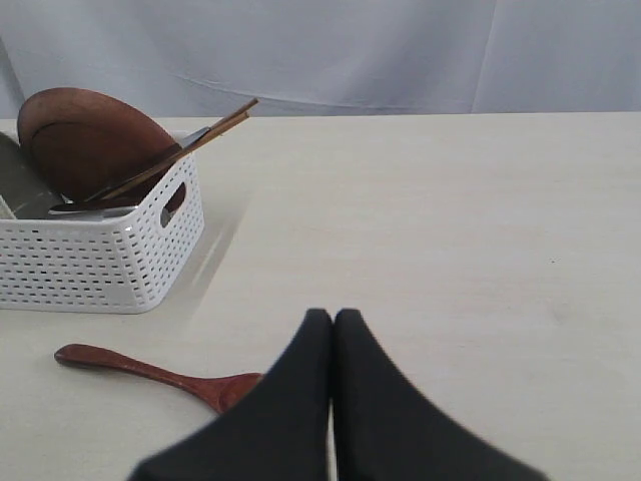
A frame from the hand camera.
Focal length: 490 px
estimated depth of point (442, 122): 25.0in
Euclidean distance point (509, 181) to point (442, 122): 6.3in
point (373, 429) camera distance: 2.7in
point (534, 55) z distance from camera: 34.0in
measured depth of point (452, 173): 20.8in
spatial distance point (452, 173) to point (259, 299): 10.2in
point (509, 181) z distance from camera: 19.9in
